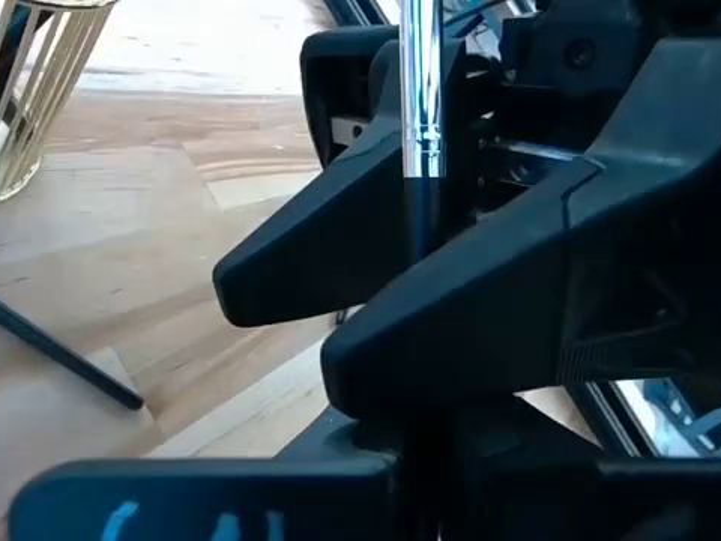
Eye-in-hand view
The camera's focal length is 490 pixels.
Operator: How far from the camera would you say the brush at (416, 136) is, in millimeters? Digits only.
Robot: 83
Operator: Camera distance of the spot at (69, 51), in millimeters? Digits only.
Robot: 153
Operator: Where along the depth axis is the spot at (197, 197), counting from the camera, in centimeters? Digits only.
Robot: 25.8
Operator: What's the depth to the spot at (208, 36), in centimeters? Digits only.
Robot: 32.9
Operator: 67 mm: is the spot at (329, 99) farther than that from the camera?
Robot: Yes
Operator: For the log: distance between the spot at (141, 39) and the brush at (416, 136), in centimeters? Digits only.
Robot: 26.8
